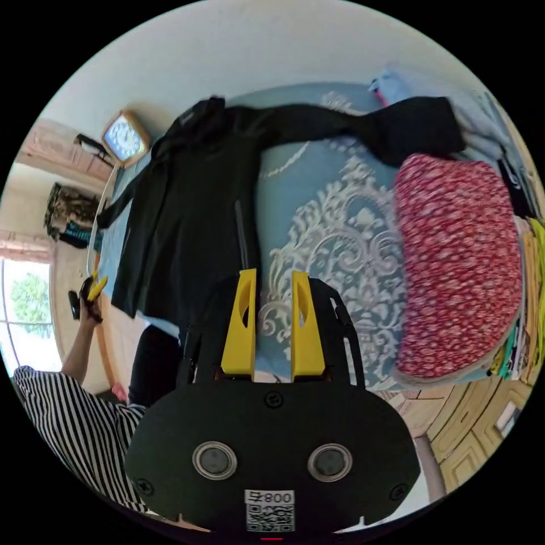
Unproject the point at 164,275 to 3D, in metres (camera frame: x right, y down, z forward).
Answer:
(-0.274, -0.006, 0.338)

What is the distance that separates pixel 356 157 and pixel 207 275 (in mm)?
371

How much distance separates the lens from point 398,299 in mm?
199

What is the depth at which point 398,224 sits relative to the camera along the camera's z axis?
0.663 feet

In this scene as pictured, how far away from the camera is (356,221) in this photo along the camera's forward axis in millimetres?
227

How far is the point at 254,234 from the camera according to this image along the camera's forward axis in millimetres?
279

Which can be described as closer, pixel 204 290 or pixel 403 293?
pixel 403 293

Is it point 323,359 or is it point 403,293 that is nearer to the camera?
point 323,359

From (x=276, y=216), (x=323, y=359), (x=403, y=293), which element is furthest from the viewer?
(x=276, y=216)

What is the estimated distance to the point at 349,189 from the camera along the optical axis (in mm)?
232

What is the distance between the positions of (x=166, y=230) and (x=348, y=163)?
0.452 m

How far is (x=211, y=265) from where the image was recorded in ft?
0.981

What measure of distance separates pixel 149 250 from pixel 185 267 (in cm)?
18.8

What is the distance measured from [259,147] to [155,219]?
35.4 centimetres

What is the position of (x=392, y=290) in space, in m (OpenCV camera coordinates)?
(0.176, 0.020, 0.204)

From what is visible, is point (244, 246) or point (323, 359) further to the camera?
point (244, 246)

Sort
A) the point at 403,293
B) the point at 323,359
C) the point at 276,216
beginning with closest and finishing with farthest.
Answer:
1. the point at 323,359
2. the point at 403,293
3. the point at 276,216

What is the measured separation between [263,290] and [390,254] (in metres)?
0.216

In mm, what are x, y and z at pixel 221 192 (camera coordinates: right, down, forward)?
(-118, -184, 306)

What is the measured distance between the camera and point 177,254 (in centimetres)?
32.8

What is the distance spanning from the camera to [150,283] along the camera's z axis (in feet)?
1.121

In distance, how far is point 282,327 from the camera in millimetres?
252

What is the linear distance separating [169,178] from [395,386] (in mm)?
754
